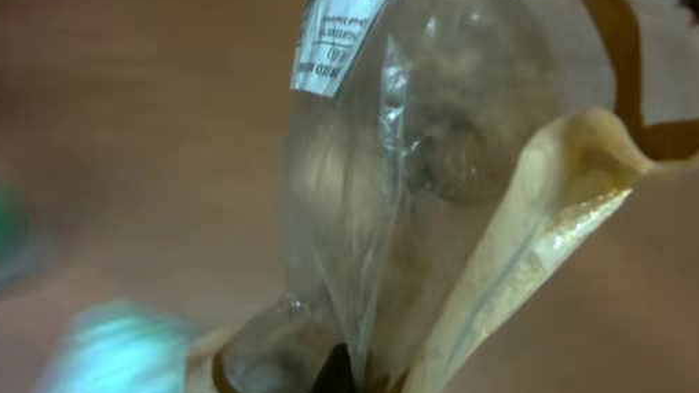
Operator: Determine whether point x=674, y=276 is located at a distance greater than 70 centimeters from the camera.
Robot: no
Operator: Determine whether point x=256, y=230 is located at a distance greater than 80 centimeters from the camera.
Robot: no
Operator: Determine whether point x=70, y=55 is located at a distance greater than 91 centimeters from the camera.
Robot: no
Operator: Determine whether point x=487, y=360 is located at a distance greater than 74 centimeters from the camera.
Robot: no
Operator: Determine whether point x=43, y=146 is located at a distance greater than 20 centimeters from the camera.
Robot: yes
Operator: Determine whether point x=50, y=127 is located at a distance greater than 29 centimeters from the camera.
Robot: yes
